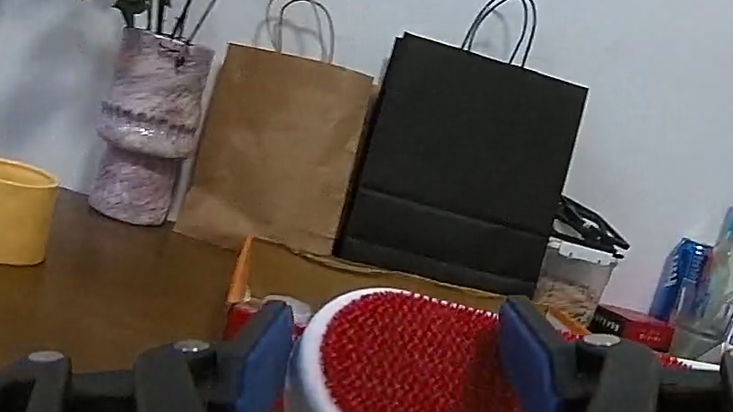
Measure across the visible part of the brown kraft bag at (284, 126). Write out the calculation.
Actual span: about 20.9 cm
Endpoints: (209, 105), (357, 146)
Span in the image = sqrt((357 - 209)^2 + (146 - 105)^2) = 154 px
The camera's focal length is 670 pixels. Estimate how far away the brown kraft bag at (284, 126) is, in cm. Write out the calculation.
Depth = focal length * actual span / span in the image = 670 * 20.9 / 154 = 90.9 cm
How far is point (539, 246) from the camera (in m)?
0.841
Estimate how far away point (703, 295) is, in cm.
92.5
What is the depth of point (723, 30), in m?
0.964
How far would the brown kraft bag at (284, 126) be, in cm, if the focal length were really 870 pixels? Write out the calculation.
Depth = focal length * actual span / span in the image = 870 * 20.9 / 154 = 118.1 cm
